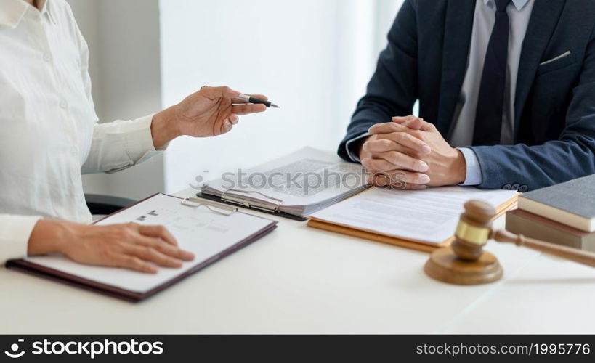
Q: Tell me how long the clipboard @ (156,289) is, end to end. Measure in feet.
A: 1
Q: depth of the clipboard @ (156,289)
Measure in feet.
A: 4
